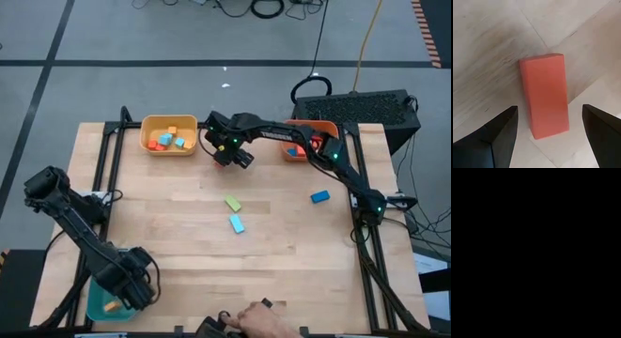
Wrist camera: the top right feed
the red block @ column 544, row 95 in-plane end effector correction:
left 0.003 m, up 0.012 m
